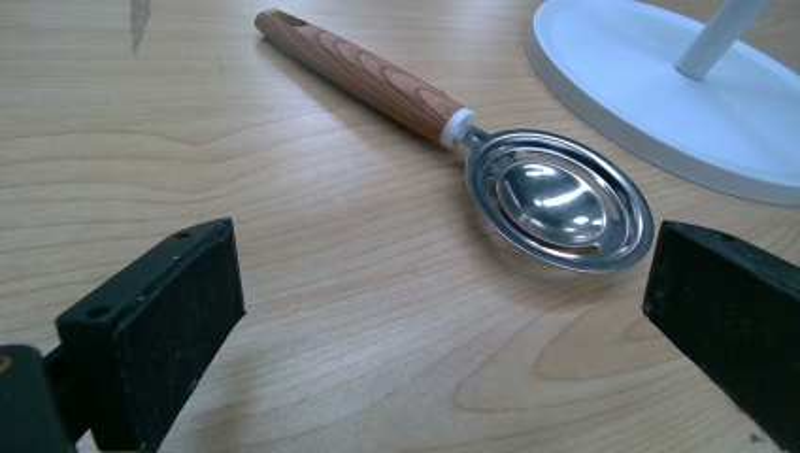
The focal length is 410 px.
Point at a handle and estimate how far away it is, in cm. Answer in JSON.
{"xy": [376, 80], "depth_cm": 17.3}
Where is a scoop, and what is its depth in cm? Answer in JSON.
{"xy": [563, 202], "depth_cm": 15.4}
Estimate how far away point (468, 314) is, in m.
0.129
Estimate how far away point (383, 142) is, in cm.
17.3
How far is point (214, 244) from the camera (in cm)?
7.6
